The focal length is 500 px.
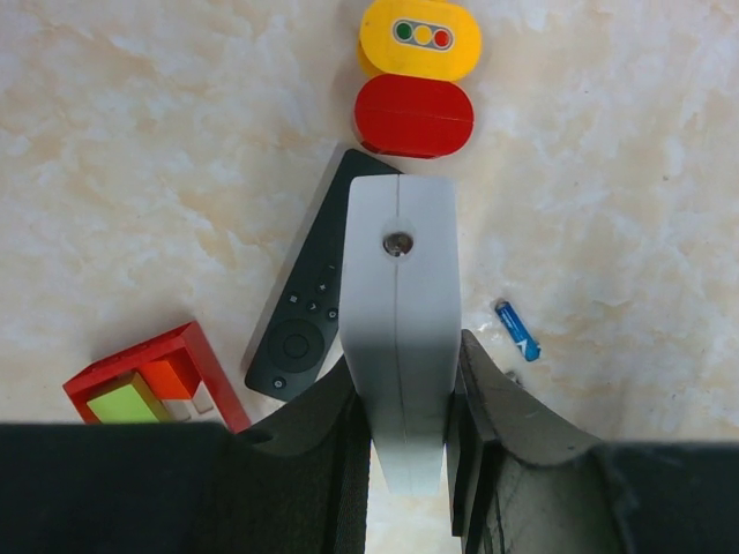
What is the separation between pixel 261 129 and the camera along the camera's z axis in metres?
0.284

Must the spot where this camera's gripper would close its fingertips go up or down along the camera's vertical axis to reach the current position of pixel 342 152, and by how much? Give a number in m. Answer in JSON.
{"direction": "up", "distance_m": 0.091}

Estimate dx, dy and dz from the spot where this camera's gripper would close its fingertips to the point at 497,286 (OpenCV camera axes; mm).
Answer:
(67, -13, 163)

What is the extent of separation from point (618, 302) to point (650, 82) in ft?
0.470

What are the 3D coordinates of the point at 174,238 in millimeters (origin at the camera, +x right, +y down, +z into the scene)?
(-108, -22, 291)

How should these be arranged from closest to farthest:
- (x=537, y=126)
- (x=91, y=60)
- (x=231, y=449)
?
(x=231, y=449) < (x=91, y=60) < (x=537, y=126)

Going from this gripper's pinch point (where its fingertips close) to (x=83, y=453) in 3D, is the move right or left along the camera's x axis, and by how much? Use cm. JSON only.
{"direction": "left", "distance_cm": 3.3}

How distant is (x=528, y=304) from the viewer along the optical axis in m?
0.316

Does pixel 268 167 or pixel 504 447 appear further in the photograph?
pixel 268 167

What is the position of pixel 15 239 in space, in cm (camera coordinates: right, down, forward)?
(-18.8, -2.0, 28.4)

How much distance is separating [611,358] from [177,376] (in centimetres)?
27.2

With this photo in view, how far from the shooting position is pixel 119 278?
0.957 feet

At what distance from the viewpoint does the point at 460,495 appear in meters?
0.113

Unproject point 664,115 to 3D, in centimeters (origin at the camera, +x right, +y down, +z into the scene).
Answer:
(19.0, -10.4, 30.2)

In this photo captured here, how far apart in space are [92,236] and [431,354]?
25.9 cm

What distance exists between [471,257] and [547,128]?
0.303 feet

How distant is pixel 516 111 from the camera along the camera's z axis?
11.59 inches

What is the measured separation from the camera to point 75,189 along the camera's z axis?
0.282m

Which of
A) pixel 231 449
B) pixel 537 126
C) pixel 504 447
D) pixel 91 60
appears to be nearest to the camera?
pixel 231 449

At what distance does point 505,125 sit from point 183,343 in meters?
0.220

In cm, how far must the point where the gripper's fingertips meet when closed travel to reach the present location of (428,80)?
16.3

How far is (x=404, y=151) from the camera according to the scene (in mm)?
263

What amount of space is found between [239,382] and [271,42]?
195 mm

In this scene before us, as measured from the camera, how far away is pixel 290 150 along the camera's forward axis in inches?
11.32

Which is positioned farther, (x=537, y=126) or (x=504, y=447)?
(x=537, y=126)

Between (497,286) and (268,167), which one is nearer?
(268,167)

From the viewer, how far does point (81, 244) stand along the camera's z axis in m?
0.287
